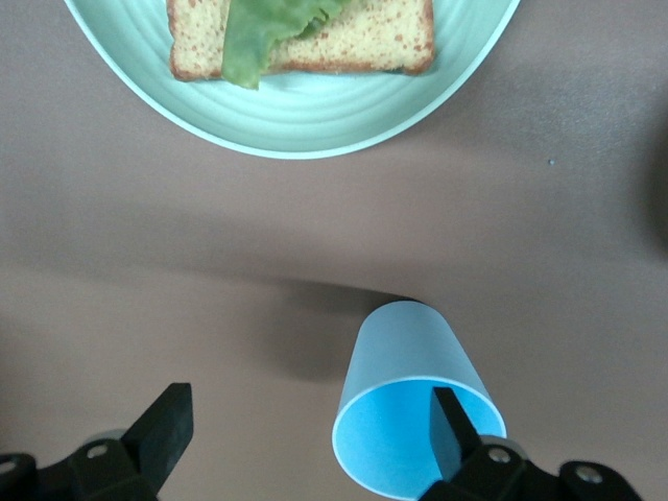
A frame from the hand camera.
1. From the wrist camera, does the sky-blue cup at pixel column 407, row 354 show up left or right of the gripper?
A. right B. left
A
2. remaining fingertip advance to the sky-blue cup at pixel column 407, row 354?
2.1 cm
